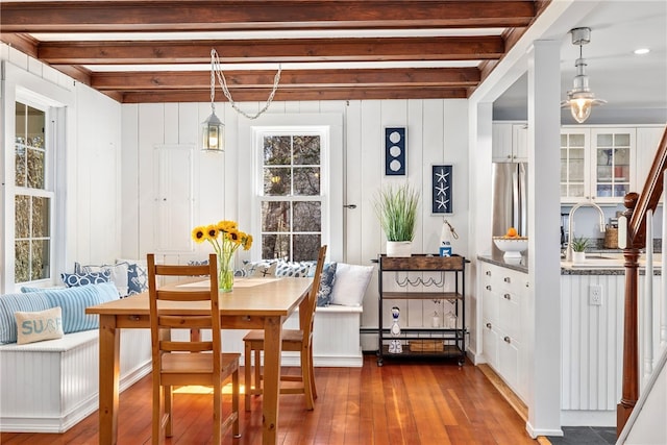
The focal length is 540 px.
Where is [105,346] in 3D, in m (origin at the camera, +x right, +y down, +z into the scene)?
(-1.21, 0.66, 2.90)

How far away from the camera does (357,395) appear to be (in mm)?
4027

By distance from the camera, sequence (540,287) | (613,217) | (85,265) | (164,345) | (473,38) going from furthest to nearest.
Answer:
(613,217) > (85,265) > (473,38) > (540,287) > (164,345)

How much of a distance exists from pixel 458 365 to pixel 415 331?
59 cm

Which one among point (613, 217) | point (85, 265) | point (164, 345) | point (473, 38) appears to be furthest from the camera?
point (613, 217)

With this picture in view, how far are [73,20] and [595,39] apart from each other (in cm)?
347

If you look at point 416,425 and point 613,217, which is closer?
point 416,425

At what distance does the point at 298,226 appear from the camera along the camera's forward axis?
5543mm

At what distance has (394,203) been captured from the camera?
5.41 metres

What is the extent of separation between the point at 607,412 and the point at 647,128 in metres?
3.70

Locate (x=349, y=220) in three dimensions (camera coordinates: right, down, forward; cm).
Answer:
(16, -2, 548)

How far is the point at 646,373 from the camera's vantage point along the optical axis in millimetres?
2189

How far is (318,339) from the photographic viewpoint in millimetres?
4902

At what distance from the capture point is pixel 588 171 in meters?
5.91

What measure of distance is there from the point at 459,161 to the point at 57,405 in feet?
13.2

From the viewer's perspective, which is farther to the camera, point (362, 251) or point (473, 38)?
point (362, 251)

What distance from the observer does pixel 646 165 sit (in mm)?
5875

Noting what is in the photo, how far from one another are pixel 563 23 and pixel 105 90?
4070mm

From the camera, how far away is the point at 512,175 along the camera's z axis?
5242 millimetres

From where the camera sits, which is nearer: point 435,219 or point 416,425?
point 416,425

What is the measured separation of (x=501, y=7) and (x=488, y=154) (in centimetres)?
198

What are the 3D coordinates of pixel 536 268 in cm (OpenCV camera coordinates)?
(123, 28, 331)

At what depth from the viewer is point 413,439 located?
3.17 meters
